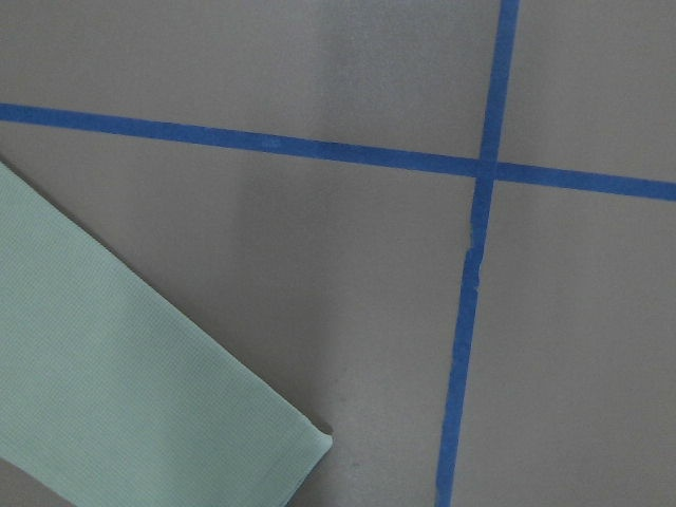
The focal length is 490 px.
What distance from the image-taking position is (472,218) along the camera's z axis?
272 millimetres

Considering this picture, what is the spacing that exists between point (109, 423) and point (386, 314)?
6.75 inches

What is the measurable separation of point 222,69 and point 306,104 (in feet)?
0.169

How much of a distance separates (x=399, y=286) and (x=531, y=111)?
12.1cm

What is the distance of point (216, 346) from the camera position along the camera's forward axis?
279 millimetres

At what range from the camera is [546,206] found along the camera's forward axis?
27.1 centimetres

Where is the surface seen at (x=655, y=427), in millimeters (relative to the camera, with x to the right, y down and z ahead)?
(178, 99, 273)

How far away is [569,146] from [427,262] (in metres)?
0.101

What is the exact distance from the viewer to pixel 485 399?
27.5 centimetres

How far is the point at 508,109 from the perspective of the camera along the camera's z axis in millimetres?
269

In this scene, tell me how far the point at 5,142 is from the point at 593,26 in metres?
0.336

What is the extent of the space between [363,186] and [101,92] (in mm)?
158

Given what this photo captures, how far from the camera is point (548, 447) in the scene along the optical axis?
275mm

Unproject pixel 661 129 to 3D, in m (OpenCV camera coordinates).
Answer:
(0.177, -0.067, 0.267)

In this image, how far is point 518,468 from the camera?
0.905 feet

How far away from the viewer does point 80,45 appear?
27.6 cm

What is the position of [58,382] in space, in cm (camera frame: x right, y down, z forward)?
(-16.2, 7.6, 28.2)

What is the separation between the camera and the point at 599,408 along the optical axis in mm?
274
